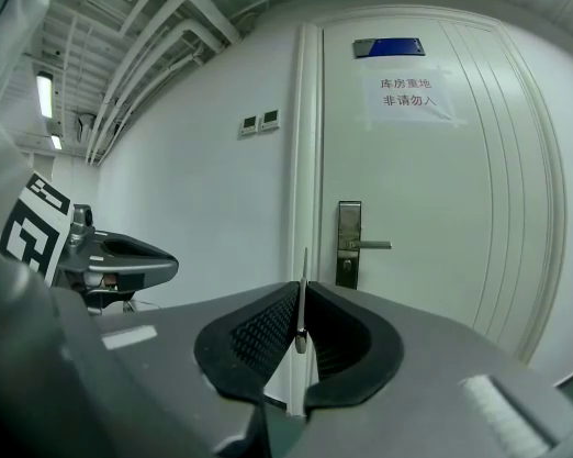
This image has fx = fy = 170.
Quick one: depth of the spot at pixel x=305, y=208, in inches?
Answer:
21.1 in, roughly.
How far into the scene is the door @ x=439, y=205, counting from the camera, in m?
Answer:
Depth: 0.354 m.
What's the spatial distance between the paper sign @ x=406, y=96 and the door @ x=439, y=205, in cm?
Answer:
I'd say 37.4 cm.
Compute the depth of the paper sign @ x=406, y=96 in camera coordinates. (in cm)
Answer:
35.0 cm from the camera.
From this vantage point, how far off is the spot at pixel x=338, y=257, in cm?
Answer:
That's 49.5 cm.
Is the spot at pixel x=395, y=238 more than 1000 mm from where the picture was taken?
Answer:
nope
